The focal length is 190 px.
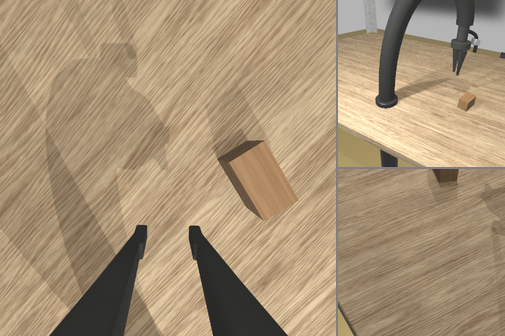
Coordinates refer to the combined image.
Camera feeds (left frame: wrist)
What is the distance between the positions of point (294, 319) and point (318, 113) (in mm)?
276

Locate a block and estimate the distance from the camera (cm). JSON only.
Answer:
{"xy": [258, 179], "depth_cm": 19.1}

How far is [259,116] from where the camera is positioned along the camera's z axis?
227 millimetres

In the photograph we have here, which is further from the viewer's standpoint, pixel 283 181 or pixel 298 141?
pixel 298 141

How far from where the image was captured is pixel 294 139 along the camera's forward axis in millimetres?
231

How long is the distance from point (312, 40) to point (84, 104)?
0.891 ft

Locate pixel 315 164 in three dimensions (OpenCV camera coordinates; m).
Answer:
(0.181, -0.004, 0.235)

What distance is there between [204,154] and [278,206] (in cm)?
9.6

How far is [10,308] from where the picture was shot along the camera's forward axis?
0.255 meters

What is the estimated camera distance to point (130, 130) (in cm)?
22.7

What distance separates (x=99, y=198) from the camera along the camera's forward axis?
0.779ft

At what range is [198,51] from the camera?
0.217 metres

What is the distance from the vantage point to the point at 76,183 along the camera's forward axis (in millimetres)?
235

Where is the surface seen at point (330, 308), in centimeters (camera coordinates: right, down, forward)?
(22.1, 19.2, 26.0)

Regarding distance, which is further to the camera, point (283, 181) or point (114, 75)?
point (114, 75)

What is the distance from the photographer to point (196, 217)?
9.51 inches

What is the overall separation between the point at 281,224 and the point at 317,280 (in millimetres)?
95
